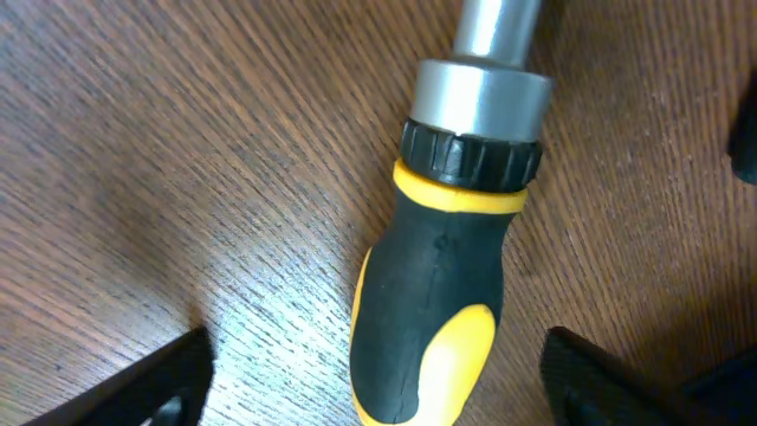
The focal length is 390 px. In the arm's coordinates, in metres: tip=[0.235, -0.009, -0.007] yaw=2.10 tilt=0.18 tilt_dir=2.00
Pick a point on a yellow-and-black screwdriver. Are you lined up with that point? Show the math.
Yellow-and-black screwdriver: pixel (427, 307)
Spot straight below the gripper: (375, 349)
Offset right in the picture ≈ 0.006 m
Offset up in the picture ≈ 0.028 m
Picture right, in the arm's axes = (cos(yaw), sin(yaw)) = (cos(2.10), sin(2.10)) = (-0.505, 0.863)
Picture up, in the arm's axes = (-sin(yaw), cos(yaw)) = (-0.863, -0.505)
Move = offset right * picture right + offset up * picture up = 0.006 * (-0.505, 0.863) + 0.028 * (-0.863, -0.505) = (-0.027, -0.009) m
Target = tip + move = (0.235, -0.009) + (-0.027, -0.009) = (0.208, -0.018) m
Distance to move = sqrt((-0.027)^2 + (-0.009)^2) = 0.028 m
Lined up (within 0.02 m)? 0.028 >= 0.02, so no
